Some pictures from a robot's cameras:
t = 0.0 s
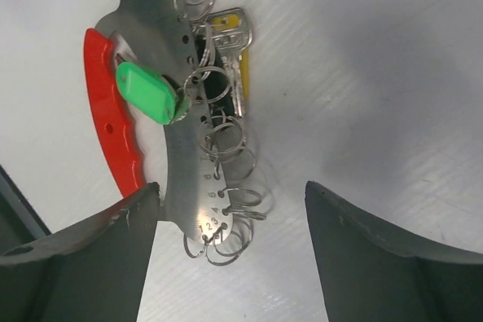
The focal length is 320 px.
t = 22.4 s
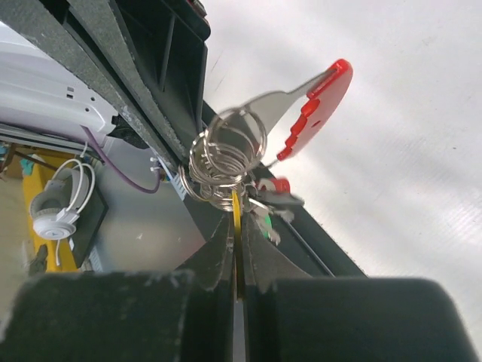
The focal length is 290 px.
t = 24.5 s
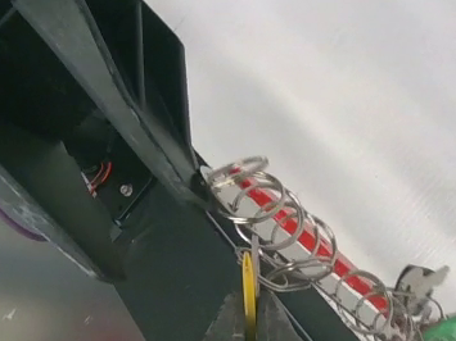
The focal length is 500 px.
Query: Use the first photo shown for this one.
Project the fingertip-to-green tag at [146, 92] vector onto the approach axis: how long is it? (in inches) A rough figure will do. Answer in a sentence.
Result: In the gripper's forward direction, the gap from the tips to the green tag at [146, 92] measures 2 inches.
